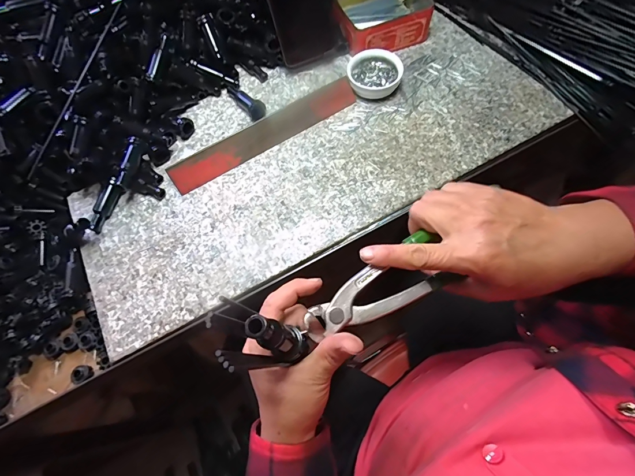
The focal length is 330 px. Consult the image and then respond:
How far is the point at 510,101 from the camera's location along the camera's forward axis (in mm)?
438

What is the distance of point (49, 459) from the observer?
82.3cm

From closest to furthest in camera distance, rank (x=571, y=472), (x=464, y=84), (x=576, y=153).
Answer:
(x=571, y=472)
(x=464, y=84)
(x=576, y=153)

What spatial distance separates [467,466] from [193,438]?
3.247 feet

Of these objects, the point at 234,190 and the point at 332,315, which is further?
the point at 234,190

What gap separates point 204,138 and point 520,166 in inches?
26.76

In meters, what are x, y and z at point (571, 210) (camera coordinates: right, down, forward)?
(0.188, -0.020, 0.246)

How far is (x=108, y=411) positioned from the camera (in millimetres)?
894

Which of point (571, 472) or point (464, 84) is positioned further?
point (464, 84)

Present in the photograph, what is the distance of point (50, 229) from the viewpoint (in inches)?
15.57

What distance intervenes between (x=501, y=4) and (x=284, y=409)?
1.901 feet

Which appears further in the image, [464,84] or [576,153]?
[576,153]

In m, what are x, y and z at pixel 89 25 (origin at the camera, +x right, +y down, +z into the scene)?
(-0.283, -0.263, 0.411)

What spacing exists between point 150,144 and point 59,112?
0.338ft

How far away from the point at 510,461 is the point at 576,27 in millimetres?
509

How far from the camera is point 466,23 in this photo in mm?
503

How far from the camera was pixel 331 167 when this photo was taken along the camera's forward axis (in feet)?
1.354

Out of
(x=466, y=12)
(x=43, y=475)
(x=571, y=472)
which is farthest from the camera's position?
(x=43, y=475)

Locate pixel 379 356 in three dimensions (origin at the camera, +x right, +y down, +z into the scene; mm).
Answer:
(121, 232, 649)

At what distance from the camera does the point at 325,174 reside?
0.410 m

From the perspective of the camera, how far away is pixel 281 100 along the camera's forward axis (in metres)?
0.465

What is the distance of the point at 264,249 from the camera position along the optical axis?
0.373m

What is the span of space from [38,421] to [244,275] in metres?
0.823
